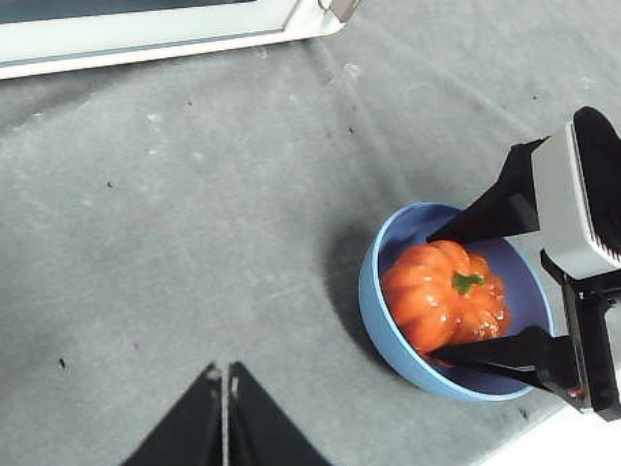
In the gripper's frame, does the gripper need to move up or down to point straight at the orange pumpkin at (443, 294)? down
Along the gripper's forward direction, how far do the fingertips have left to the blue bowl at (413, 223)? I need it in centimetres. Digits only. 30.4
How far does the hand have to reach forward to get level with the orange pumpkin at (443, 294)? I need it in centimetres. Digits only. 24.4
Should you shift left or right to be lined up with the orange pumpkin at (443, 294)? right
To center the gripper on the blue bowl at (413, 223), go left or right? right
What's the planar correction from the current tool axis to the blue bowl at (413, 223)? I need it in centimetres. right by 13.0, then down by 7.3
